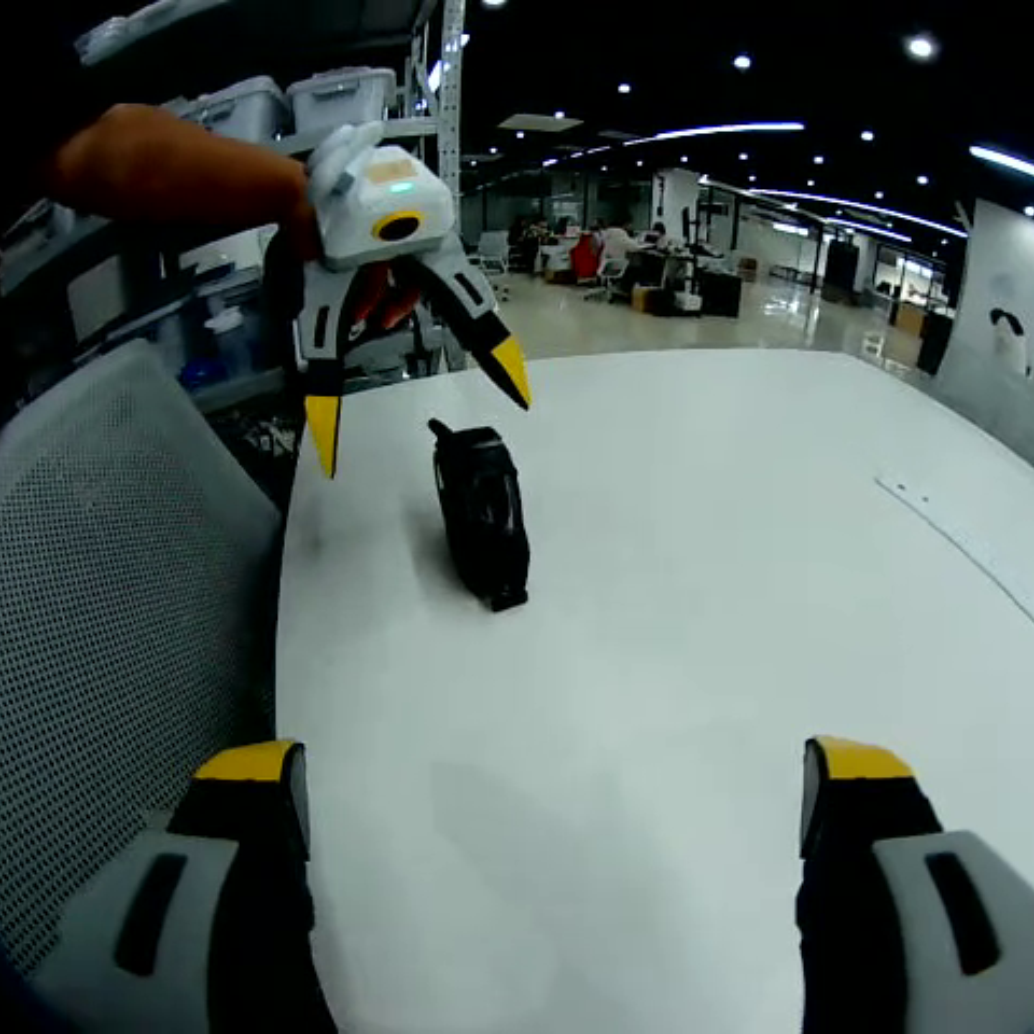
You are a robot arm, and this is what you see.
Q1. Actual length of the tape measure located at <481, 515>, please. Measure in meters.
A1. It measures roughly 0.112 m.

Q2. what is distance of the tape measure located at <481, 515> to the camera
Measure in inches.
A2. Somewhere near 10.2 in.

